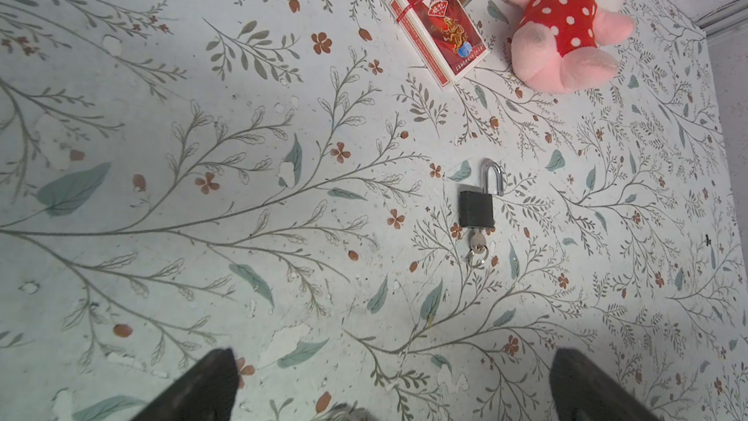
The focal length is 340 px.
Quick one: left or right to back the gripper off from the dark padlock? left
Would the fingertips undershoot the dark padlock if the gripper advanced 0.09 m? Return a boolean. true
